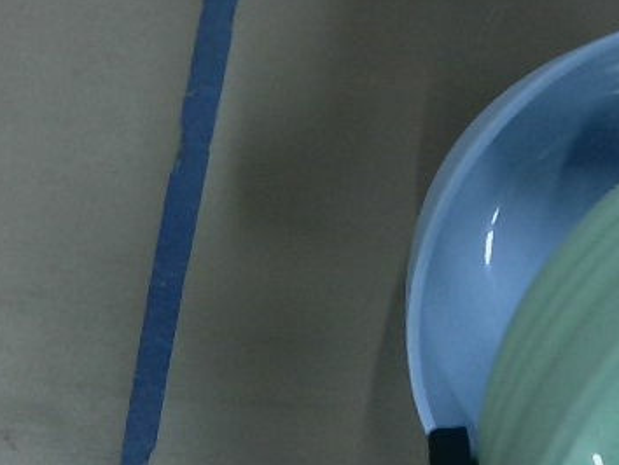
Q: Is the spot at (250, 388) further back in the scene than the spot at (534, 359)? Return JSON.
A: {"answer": true}
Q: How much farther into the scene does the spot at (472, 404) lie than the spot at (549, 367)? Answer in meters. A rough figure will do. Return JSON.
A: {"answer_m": 0.12}
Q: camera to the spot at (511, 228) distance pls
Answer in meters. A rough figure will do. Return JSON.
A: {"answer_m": 0.26}
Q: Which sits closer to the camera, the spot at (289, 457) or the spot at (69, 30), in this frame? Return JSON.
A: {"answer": "spot at (69, 30)"}
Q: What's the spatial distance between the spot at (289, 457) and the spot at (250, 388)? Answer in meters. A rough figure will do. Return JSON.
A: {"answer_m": 0.03}
